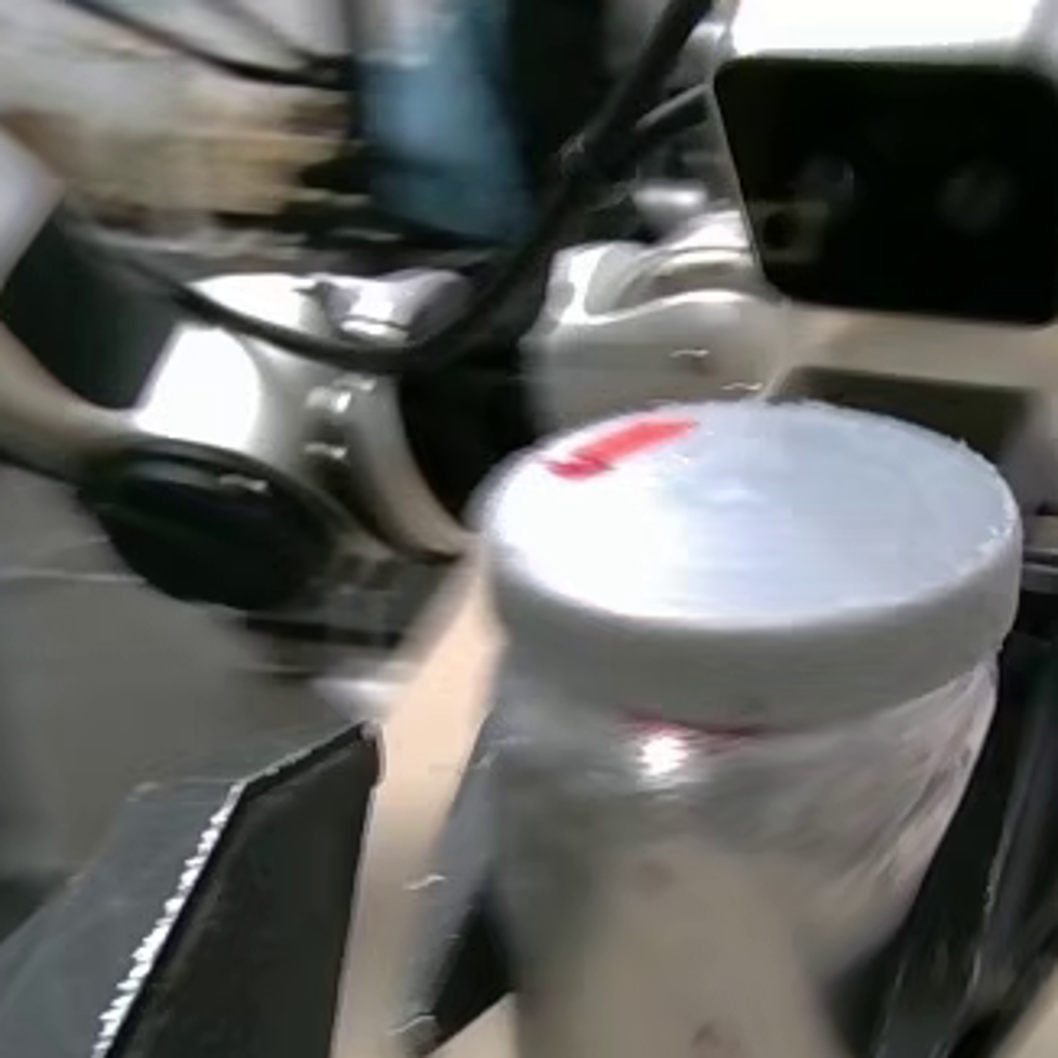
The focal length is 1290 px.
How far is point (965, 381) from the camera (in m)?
0.17
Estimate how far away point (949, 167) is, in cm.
13.7
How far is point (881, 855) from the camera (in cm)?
10.5
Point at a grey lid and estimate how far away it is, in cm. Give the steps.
Location: (722, 563)
Edges: (488, 566), (1017, 566)
Size in pixels = 1017 - 488 = 529 px
Actual size ≈ 4.2 cm
Distance = focal length · actual size / size in pixels = 1290 · 4.2 / 529 = 10.2 cm
